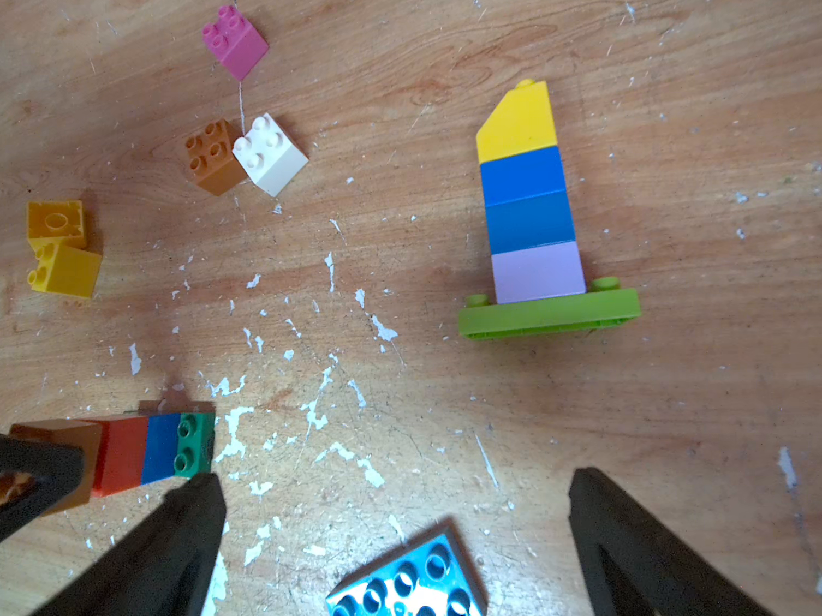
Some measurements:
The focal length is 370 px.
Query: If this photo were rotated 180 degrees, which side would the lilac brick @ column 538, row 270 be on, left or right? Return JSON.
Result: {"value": "left"}
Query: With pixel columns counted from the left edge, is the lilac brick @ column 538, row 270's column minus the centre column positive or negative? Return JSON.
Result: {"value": "positive"}
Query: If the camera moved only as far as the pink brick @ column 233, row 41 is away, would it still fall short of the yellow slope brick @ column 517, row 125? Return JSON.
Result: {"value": "no"}
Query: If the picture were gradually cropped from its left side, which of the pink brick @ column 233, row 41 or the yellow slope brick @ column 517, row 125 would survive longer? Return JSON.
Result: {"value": "the yellow slope brick"}
